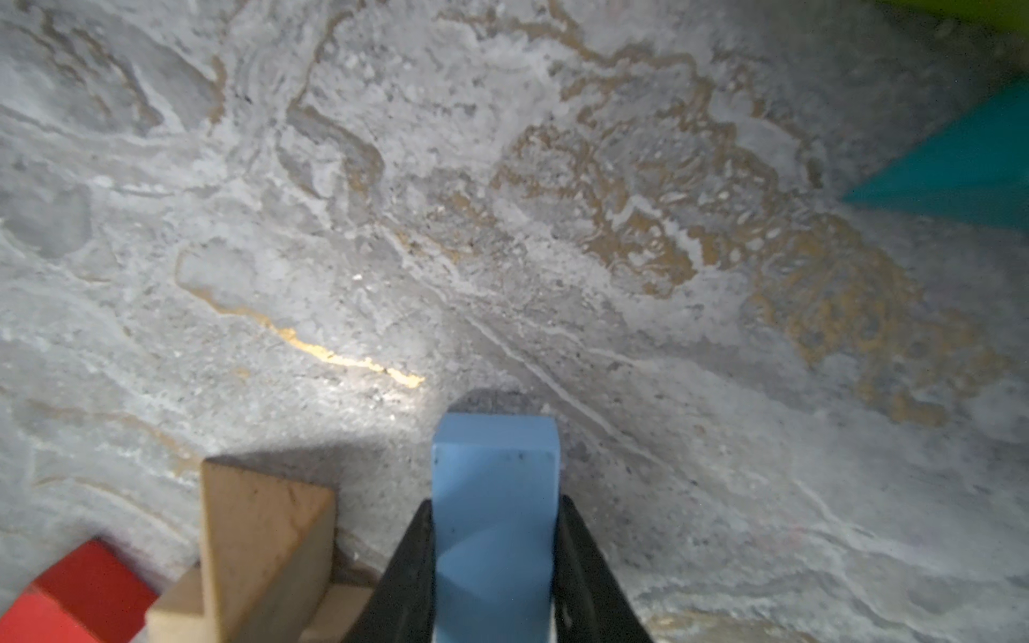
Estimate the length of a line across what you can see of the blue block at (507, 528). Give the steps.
True size: about 2.7 cm
Opposite edges: (434, 528), (554, 528)
Apparent size = 554 - 434 = 120 px
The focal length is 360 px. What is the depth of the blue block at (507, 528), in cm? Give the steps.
Distance from the camera = focal length * true size / apparent size = 360 * 2.7 / 120 = 8.1 cm
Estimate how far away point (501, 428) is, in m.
0.09
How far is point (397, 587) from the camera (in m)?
0.07
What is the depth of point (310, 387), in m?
0.10
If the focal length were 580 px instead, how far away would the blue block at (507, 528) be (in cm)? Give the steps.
Distance from the camera = focal length * true size / apparent size = 580 * 2.7 / 120 = 13.1 cm
